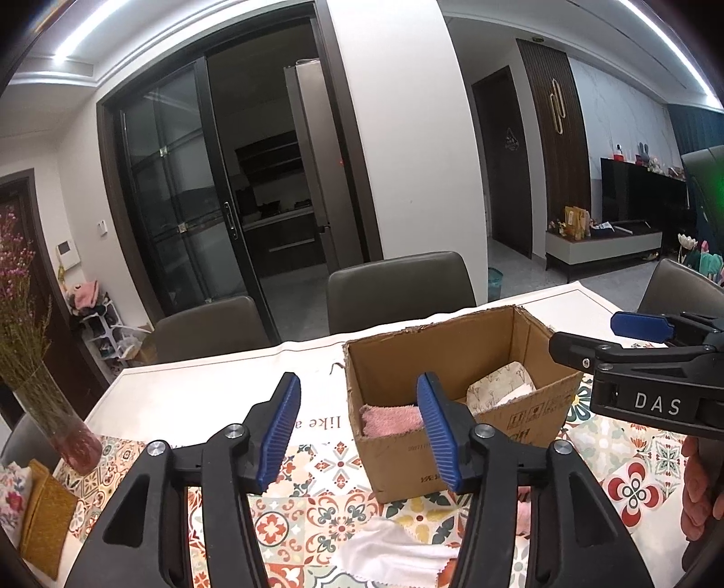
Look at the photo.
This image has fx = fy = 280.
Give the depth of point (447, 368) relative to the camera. Point (447, 368) sits about 0.36 m away.
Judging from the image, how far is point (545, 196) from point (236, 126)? Estimated: 3.55 m.
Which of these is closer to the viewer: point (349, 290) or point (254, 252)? I'd say point (349, 290).
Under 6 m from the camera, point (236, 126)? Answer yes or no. Yes.
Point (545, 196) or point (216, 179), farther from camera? Point (545, 196), I'd say.
